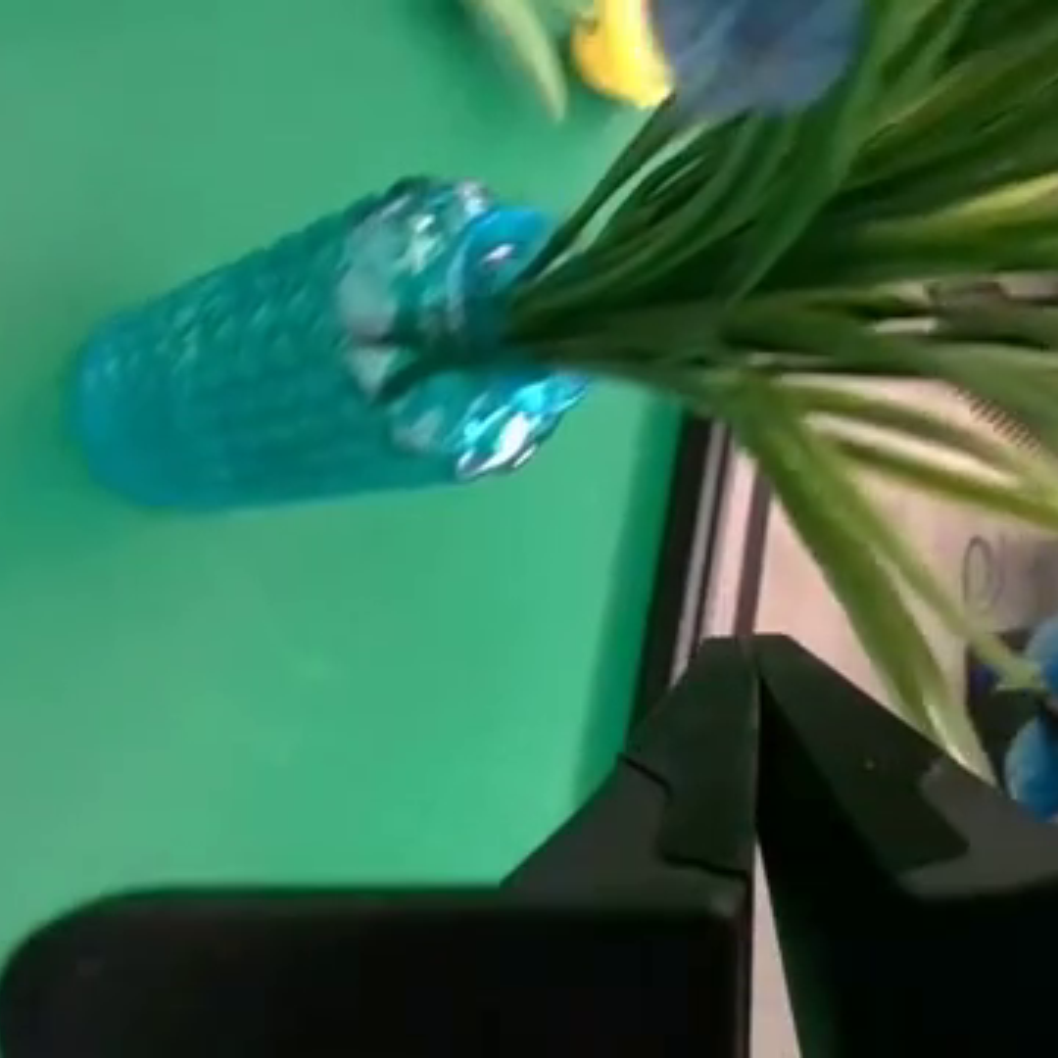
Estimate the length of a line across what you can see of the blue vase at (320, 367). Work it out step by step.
True size: about 4.8 cm
Edge pixels: (290, 235), (349, 493)
Size in the image = sqrt((349 - 290)^2 + (493 - 235)^2) = 265 px
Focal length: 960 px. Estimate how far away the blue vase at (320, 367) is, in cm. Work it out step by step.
Depth = focal length * true size / size in the image = 960 * 4.8 / 265 = 17.4 cm
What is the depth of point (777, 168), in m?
0.12
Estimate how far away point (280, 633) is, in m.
0.27
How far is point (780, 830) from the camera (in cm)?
8.5
